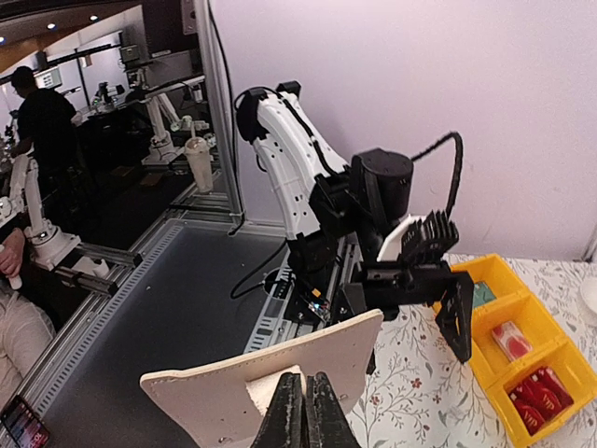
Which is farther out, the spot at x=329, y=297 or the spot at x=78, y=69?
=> spot at x=78, y=69
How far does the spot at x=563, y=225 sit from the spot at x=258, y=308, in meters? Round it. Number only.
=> 0.80
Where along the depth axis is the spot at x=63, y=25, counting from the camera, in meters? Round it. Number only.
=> 3.01
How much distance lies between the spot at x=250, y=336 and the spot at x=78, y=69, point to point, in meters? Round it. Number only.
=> 3.79
